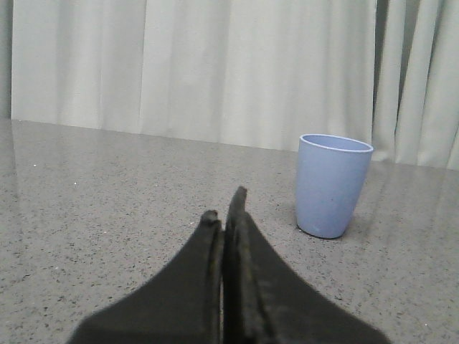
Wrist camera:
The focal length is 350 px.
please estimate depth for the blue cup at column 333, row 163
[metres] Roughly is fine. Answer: Somewhere near 0.36 m.
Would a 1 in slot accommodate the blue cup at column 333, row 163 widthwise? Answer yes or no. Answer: no
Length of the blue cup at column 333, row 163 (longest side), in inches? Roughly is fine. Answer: close to 5 in
